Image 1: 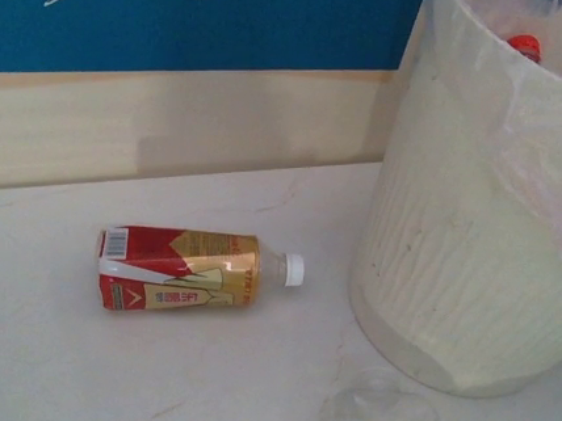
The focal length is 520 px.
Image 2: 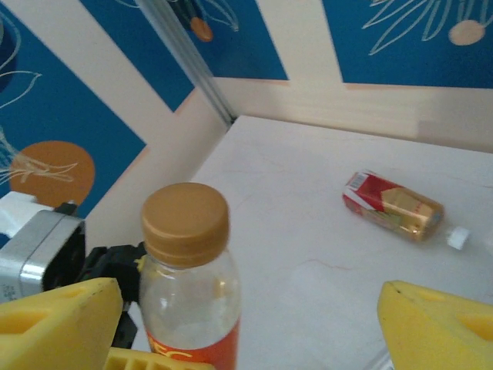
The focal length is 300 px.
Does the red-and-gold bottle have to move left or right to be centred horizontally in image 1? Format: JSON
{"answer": "right"}
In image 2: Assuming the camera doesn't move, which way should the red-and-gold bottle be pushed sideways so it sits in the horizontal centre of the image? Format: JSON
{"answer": "left"}
